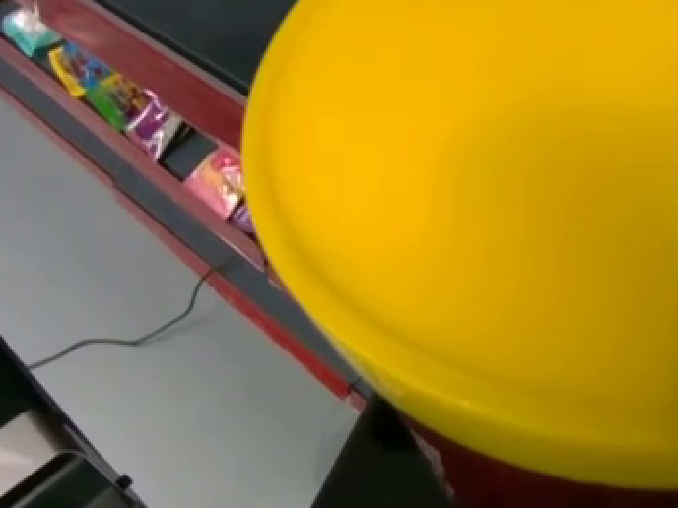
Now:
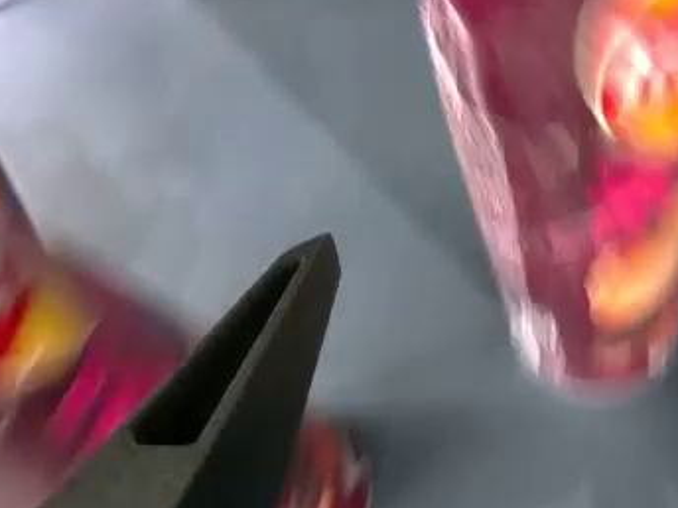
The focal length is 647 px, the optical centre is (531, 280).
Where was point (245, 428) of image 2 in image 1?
on the gripper
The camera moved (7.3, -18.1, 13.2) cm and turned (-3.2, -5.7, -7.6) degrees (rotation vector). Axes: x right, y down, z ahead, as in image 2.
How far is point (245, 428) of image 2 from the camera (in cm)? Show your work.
In image 1: it moves with the camera, so can't triangulate
Estimated depth: about 8.2 cm
